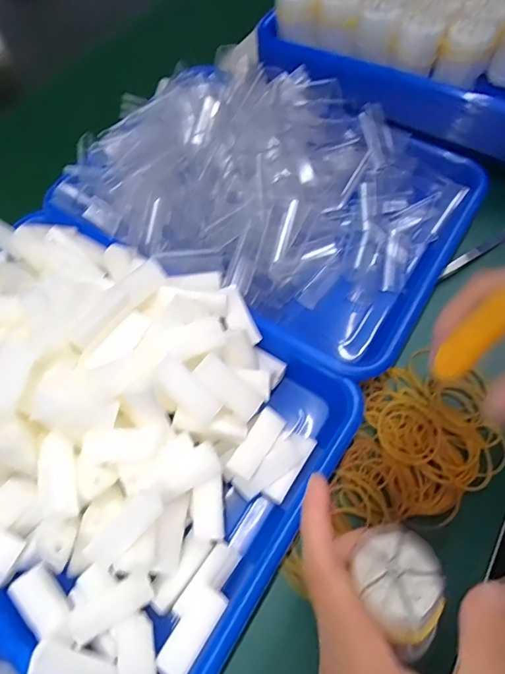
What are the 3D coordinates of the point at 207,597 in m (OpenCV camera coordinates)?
(-0.026, 0.150, 0.254)

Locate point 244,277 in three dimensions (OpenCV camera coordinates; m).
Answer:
(-0.006, -0.046, 0.342)

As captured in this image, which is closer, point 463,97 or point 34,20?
point 463,97

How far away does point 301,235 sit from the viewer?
348 millimetres

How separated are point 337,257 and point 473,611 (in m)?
0.253

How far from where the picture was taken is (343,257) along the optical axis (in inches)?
14.42

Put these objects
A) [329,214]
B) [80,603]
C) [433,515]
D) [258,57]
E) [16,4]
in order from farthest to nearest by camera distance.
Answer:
[16,4], [258,57], [329,214], [433,515], [80,603]

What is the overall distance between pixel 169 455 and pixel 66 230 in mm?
209

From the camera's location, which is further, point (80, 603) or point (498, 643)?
point (80, 603)

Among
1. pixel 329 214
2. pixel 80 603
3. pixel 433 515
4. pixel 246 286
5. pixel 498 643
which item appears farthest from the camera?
pixel 329 214

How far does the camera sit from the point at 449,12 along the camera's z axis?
1.254 feet

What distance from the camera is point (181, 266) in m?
0.349

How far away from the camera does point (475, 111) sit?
1.276 feet

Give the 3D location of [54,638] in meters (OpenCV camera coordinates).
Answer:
(-0.103, 0.156, 0.230)

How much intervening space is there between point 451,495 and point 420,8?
0.395 meters

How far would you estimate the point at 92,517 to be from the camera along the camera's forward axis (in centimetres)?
25.3

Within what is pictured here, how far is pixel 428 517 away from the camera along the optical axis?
0.286m

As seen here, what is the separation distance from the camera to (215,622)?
0.814 feet

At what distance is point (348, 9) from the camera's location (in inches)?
15.98

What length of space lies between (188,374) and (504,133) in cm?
35.3

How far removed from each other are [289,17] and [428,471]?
43.1 cm

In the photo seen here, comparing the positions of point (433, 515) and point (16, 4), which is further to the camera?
point (16, 4)

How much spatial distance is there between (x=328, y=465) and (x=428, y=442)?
0.230 ft
